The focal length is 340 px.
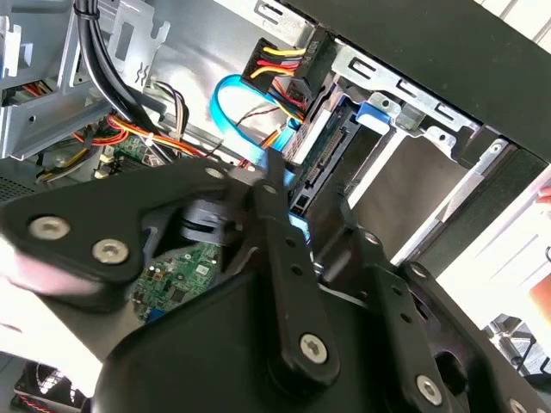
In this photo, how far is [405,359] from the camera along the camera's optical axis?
71 mm

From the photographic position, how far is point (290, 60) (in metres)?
0.150

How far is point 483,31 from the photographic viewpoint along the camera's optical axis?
0.137 metres

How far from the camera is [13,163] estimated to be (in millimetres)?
341

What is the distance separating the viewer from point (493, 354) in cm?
9.0

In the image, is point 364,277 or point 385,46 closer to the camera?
point 364,277

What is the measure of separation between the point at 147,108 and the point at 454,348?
30.9cm

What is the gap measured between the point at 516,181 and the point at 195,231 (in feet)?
0.520

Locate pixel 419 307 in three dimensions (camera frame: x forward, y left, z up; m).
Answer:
(0.108, -0.046, -0.033)

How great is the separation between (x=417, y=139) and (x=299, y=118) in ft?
0.361

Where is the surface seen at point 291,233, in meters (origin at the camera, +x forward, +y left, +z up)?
(0.095, -0.005, -0.008)

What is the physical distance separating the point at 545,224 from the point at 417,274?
0.358 meters

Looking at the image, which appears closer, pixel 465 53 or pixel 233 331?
pixel 233 331

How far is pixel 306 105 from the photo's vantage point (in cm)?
22.8

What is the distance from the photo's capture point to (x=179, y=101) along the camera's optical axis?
27.6 centimetres

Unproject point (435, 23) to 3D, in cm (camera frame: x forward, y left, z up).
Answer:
(13.6, -6.5, 7.3)

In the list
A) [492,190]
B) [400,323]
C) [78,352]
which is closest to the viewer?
[78,352]

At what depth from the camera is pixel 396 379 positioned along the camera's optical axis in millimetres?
68

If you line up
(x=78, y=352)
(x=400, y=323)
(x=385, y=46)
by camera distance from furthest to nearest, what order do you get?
(x=385, y=46), (x=400, y=323), (x=78, y=352)

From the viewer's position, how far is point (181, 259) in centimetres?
39.8

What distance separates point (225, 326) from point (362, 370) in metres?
0.031

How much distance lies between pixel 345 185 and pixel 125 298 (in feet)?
0.488

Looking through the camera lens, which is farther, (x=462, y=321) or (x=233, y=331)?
(x=462, y=321)
